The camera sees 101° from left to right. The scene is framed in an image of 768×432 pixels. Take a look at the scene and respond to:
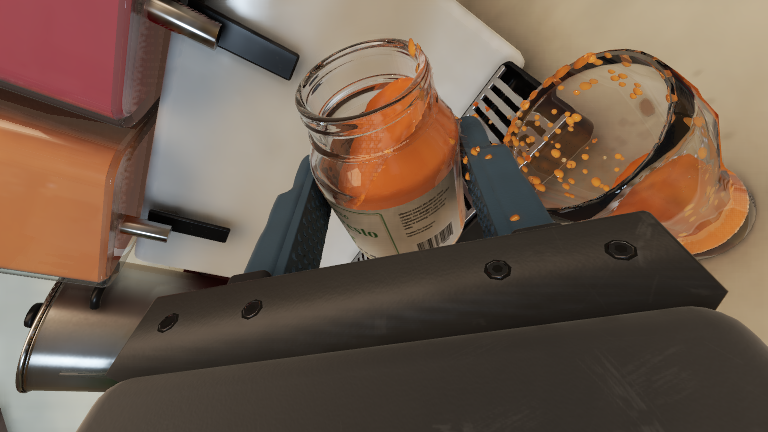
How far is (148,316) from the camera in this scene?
7.4cm

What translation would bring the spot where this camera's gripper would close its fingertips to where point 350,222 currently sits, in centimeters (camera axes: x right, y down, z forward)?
(-1.6, 3.1, -2.2)

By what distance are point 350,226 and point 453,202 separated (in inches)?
1.69

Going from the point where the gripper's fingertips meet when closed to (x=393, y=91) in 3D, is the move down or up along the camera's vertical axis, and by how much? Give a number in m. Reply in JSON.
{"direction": "up", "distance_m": 0.020}

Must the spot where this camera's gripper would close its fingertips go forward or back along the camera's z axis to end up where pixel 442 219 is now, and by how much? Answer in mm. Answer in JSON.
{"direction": "back", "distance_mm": 21}

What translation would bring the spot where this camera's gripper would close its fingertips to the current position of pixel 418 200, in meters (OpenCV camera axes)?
(0.009, 0.023, -0.038)

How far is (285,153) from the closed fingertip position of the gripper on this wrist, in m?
0.19

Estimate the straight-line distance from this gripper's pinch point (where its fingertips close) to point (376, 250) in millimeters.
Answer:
45

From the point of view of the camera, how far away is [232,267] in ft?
1.34

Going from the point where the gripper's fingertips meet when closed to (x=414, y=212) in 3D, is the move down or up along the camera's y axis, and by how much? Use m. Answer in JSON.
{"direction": "down", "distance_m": 0.027}

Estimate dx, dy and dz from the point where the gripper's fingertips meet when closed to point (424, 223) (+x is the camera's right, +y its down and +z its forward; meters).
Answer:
(0.013, 0.032, -0.026)

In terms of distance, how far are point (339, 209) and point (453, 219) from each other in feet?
0.16

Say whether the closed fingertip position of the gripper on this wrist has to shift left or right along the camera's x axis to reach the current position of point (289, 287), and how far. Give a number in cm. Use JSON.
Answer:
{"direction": "left", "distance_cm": 2.4}

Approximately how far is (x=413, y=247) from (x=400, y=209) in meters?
0.03

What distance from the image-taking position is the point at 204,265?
0.40m

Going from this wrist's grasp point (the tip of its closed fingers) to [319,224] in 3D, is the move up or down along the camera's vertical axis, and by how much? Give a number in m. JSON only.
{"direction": "down", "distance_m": 0.032}

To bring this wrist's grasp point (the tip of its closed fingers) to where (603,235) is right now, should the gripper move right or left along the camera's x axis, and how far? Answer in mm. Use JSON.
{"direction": "right", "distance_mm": 37}

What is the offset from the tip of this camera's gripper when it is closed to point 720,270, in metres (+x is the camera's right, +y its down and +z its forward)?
(0.164, 0.056, 0.009)

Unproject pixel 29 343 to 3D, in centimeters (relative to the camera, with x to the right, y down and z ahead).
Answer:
(-51.9, 18.7, 46.8)

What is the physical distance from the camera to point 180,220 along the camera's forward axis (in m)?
0.32
